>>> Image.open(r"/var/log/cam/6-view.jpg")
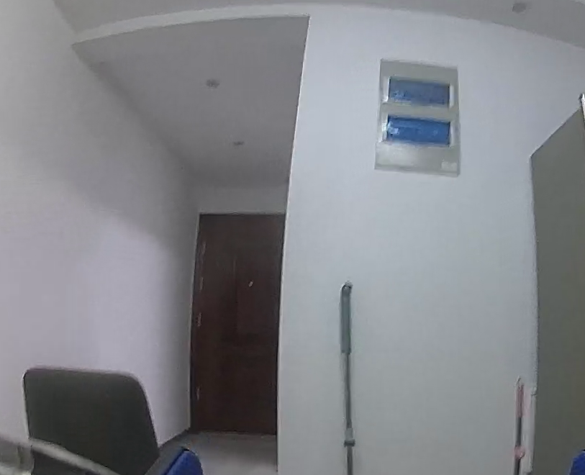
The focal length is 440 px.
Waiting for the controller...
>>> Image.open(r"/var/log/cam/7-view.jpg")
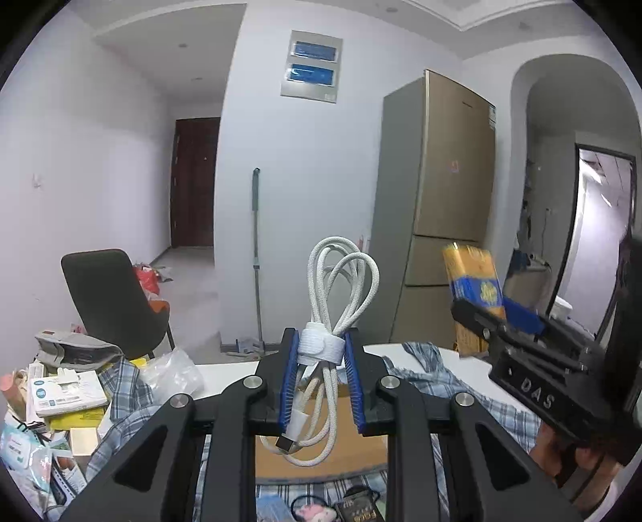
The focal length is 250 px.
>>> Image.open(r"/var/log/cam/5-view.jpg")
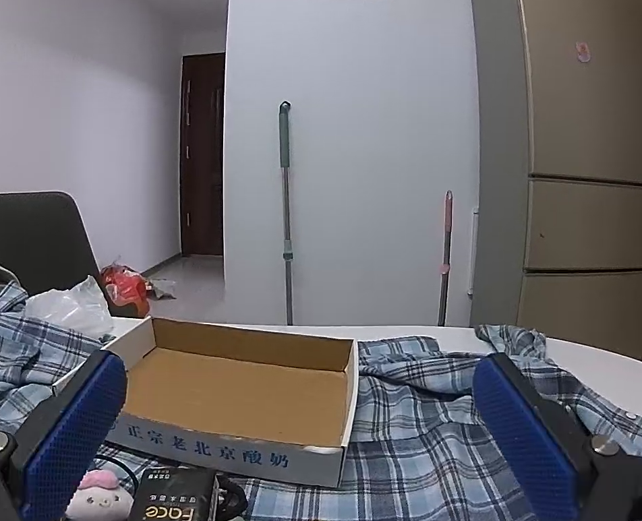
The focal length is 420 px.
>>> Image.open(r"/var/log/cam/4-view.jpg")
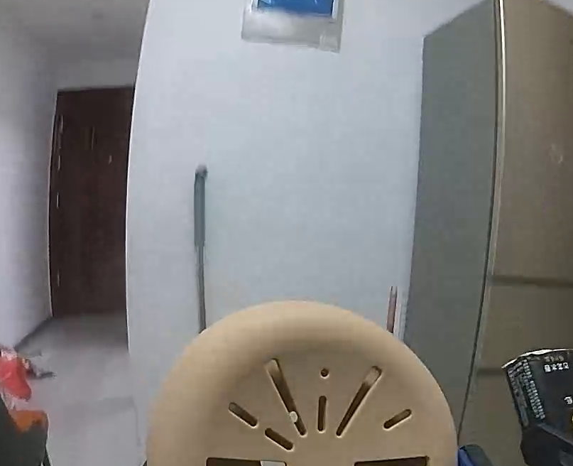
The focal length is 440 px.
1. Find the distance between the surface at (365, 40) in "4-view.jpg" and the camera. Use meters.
1.39m.
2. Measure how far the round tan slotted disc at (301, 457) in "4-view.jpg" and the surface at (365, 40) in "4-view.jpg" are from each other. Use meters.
1.51m.
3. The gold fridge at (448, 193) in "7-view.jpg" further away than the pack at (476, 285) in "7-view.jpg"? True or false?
True.
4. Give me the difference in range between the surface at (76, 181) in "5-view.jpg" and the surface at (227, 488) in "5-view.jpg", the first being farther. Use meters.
2.10m.
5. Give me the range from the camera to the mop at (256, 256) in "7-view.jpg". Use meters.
1.37m.
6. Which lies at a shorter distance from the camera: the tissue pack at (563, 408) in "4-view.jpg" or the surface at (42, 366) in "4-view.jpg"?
The tissue pack at (563, 408) in "4-view.jpg".
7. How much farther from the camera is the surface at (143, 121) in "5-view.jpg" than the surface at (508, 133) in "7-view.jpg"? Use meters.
2.16m.
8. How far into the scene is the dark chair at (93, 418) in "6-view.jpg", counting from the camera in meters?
0.89m.
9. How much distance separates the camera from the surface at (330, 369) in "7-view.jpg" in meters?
0.11m.
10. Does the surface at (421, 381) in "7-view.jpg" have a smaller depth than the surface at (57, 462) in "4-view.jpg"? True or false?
True.
